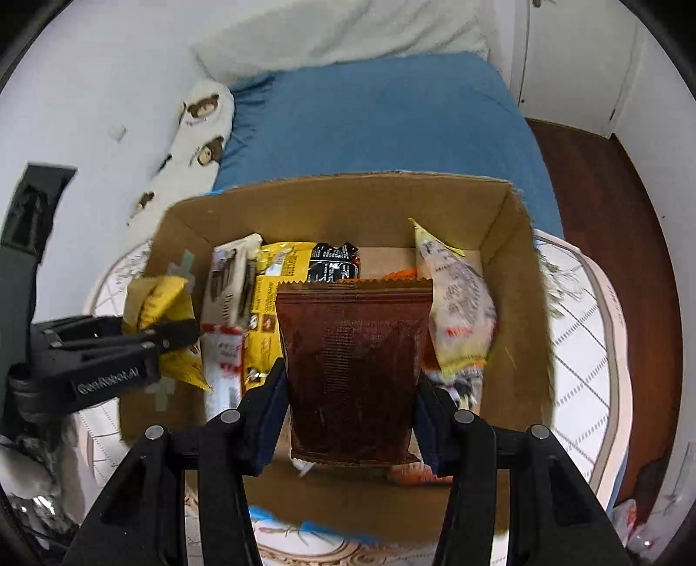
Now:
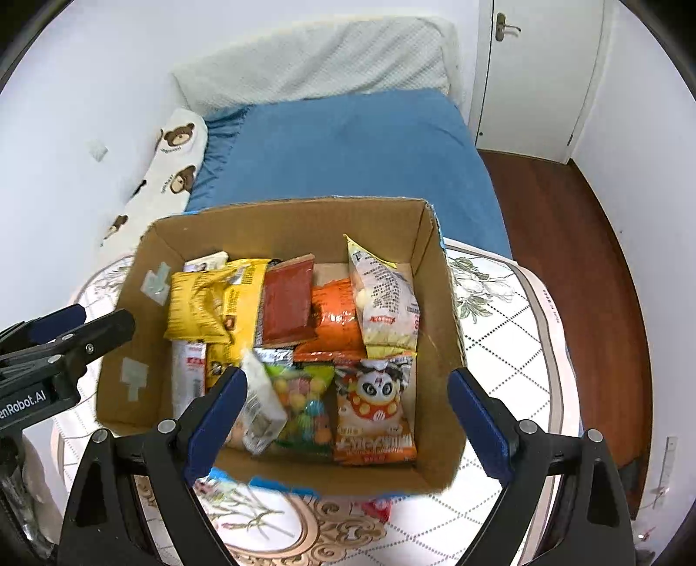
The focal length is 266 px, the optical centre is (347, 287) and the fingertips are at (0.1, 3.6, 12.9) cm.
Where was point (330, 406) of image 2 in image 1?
[388, 422]
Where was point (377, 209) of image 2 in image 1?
[452, 189]
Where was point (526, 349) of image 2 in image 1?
[593, 358]
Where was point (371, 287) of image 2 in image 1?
[443, 286]
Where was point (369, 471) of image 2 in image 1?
[425, 495]
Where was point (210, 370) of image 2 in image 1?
[247, 377]
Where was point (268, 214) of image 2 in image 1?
[316, 192]
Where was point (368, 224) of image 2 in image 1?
[438, 207]
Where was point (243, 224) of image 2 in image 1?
[284, 203]
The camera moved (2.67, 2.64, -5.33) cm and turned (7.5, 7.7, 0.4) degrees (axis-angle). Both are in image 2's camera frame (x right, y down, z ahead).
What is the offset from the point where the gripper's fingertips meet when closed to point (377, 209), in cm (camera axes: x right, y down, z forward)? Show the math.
Same point in image 1: (452, 189)
Lens distortion: too large to triangulate
Depth ~ 26.0 cm
Right of the camera ~ 3.1 cm
Down from the camera ~ -7.9 cm
Offset = (right, down, depth) - fingertips = (3.1, -7.9, 26.0) - (0.1, 3.6, 12.9) = (3.0, -11.5, 13.1) cm
Between the fingers? no
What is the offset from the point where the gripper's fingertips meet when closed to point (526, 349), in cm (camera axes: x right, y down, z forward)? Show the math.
Same point in image 1: (593, 358)
Lens distortion: too large to triangulate
Depth ~ 26.8 cm
Right of the camera ~ 22.3 cm
Down from the camera ~ 7.7 cm
Offset = (right, down, depth) - fingertips = (22.3, 7.7, 26.8) - (0.1, 3.6, 12.9) = (22.2, 4.1, 13.9) cm
Between the fingers? no
